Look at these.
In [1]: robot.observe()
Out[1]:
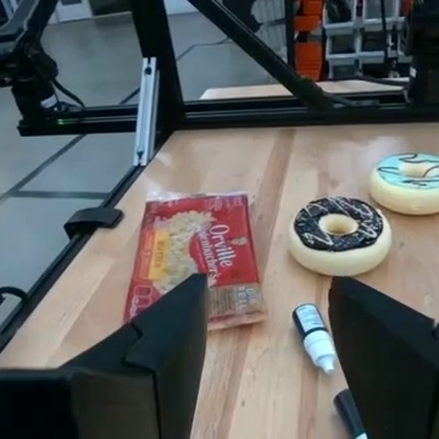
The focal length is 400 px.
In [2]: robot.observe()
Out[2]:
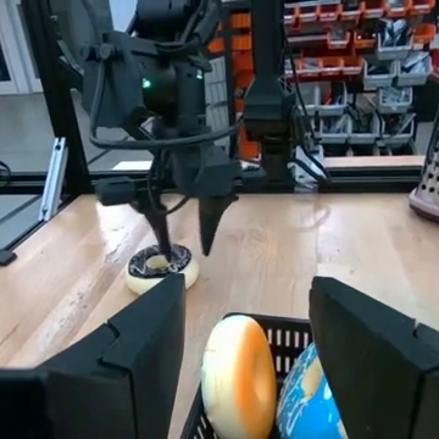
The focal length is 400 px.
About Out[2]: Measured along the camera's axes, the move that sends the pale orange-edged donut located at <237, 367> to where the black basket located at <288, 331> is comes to 4.4cm right, 0.8cm up and 5.6cm forward.
